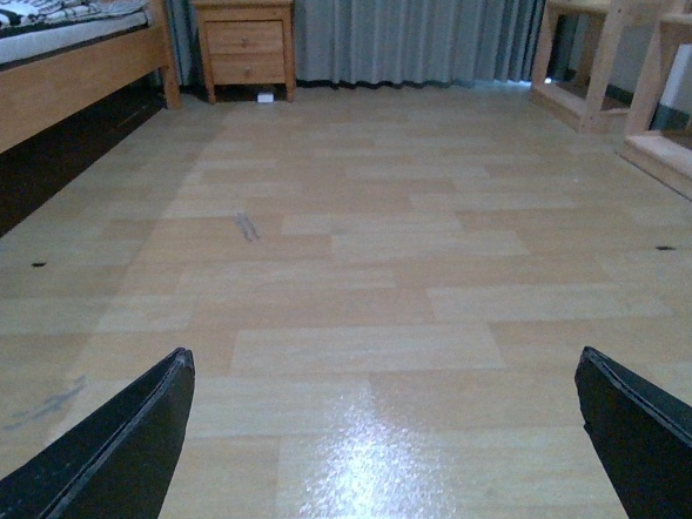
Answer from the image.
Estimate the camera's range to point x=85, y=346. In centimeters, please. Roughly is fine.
87
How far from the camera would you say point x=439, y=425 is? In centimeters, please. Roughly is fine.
72
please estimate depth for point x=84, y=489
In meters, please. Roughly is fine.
0.06
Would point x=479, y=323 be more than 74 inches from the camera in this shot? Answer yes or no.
No
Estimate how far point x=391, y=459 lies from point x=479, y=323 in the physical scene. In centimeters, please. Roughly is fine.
38
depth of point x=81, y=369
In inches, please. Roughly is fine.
32
